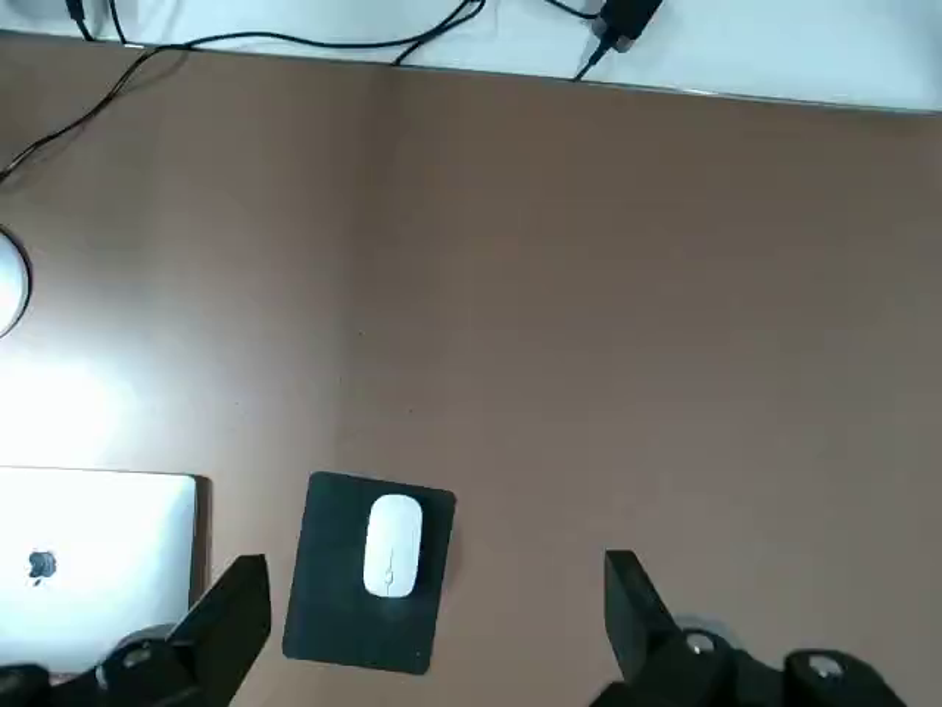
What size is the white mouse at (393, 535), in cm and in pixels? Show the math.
Actual size ≈ 11.1 cm
Opposite edges: (387, 597), (397, 495)
Size in pixels = sqrt((397 - 387)^2 + (597 - 495)^2) = 102 px
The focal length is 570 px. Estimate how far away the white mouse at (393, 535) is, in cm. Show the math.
Distance from the camera = focal length * actual size / size in pixels = 570 * 11.1 / 102 = 62.0 cm
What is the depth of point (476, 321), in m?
0.641
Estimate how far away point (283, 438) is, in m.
0.628
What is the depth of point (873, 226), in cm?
66.9
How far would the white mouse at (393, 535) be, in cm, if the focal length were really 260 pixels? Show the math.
Distance from the camera = focal length * actual size / size in pixels = 260 * 11.1 / 102 = 28.3 cm
